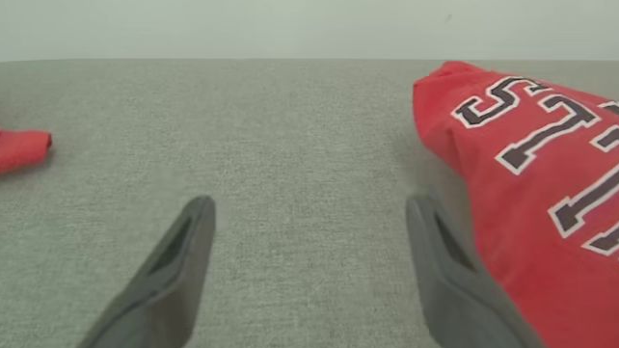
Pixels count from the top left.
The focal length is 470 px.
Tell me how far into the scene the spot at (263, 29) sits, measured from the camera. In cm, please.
57.6 cm.
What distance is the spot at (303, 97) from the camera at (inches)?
13.5 in.
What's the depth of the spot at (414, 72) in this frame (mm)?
399 mm.
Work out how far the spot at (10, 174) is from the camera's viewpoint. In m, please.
0.256 m.
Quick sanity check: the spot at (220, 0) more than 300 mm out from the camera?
Yes.
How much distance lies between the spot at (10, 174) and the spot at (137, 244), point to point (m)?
0.101 m.
